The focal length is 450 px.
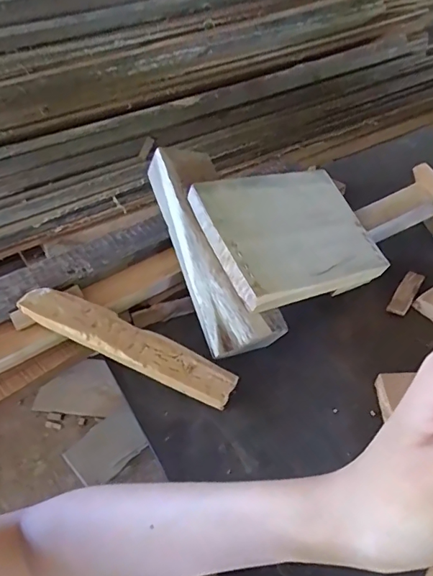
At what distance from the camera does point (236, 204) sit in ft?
1.439

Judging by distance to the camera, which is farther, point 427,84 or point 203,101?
point 427,84

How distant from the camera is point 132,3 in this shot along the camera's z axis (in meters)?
1.344

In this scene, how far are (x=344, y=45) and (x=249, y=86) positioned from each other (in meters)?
0.343

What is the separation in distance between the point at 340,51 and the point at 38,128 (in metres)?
1.007

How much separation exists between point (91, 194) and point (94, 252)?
0.922 metres

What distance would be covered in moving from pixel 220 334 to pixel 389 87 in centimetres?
159.8

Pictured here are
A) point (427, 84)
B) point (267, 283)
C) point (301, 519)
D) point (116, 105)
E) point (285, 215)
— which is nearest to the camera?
point (301, 519)

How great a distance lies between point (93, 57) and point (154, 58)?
0.183 metres

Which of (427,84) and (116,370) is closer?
(116,370)

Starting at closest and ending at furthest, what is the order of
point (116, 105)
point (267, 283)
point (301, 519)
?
point (301, 519) → point (267, 283) → point (116, 105)

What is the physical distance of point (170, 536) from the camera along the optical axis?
0.240m

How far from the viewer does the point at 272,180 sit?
47.3 centimetres

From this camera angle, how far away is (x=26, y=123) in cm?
134.7

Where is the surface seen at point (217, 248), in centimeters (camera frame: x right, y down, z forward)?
(0.1, -3.7, 42.1)

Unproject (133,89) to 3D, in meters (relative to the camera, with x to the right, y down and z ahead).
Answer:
(-0.258, -0.617, 1.388)

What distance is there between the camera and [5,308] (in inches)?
16.85

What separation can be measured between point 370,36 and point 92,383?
1401 millimetres

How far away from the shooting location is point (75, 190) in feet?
4.374

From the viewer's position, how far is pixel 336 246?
0.452 metres

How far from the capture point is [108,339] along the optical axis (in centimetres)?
40.4

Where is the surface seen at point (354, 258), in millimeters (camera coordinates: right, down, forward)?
(140, -30, 454)

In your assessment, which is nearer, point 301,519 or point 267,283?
point 301,519
